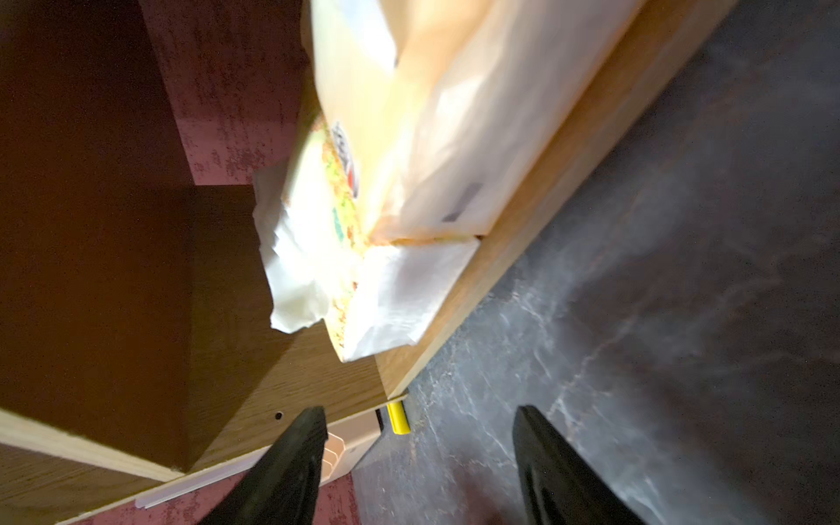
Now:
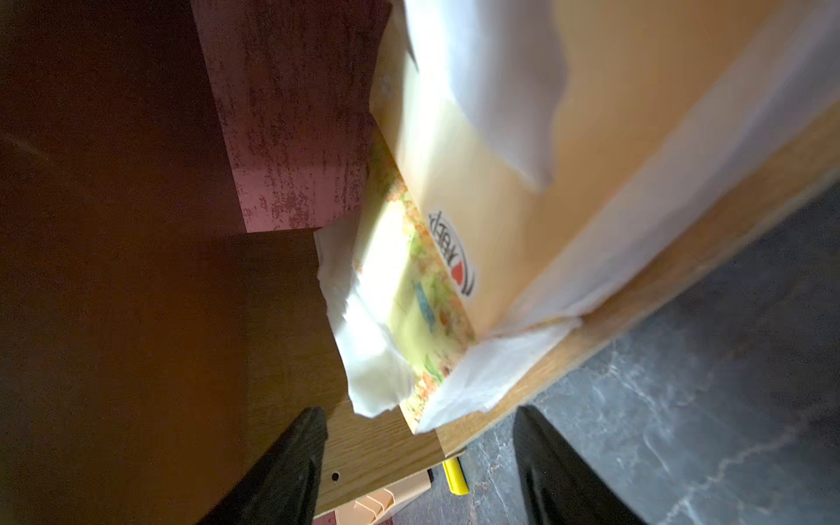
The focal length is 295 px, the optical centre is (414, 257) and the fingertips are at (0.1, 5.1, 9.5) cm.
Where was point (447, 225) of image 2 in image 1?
[342, 133]
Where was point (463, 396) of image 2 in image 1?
[382, 320]
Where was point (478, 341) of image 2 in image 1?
[372, 247]
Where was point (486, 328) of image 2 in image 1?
[373, 230]
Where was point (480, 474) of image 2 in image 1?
[419, 413]
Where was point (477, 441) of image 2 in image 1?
[416, 383]
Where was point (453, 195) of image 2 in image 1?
[343, 101]
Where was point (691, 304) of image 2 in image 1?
[568, 225]
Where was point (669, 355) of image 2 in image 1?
[553, 275]
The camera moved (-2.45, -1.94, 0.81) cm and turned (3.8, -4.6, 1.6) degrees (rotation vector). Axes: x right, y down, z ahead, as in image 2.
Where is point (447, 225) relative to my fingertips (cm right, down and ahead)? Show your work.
In image 1: (342, 133)
Lens distortion: small
With the camera's turn undone = (342, 133) rotated by (-3.8, 4.6, -1.6) degrees = (365, 159)
Parallax in x = 365 - 447 = -82 px
Pixels from centre = 365 - 414 = -49 px
Depth = (focal length * move right - pixels from centre * move ahead) / parallax = (295 * (-2.45) - (-49) * 0.81) / (-82) = (-722.75 - (-39.69)) / (-82) = -683.06 / (-82) = 8.3 cm
Right of the camera = (x - centre x) * depth / focal length = (447 - 414) * 8.3 / 295 = 0.9 cm
Down from the camera = (y - centre y) * depth / focal length = (225 - 257) * 8.3 / 295 = -0.9 cm
From the fingertips = (right, down, depth) - fingertips = (0.9, -0.9, 8.3) - (0.1, 5.1, 9.5) = (0.8, -6.0, -1.2) cm
Between the fingers? no
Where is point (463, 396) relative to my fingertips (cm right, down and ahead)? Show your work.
In image 1: (382, 320)
Lens distortion: small
With the camera's turn undone = (382, 320) rotated by (-3.8, 4.6, -1.6) degrees = (408, 341)
Parallax in x = 408 - 463 = -55 px
Pixels from centre = 408 - 414 = -6 px
Depth = (focal length * move right - pixels from centre * move ahead) / parallax = (295 * (-2.45) - (-6) * 0.81) / (-55) = (-722.75 - (-4.86)) / (-55) = -717.89 / (-55) = 13.1 cm
Right of the camera ≈ 2.2 cm
Down from the camera ≈ 5.8 cm
From the fingertips = (right, down, depth) - fingertips = (2.2, 5.8, 13.1) - (0.1, 5.1, 9.5) = (2.1, 0.7, 3.6) cm
Between the fingers? no
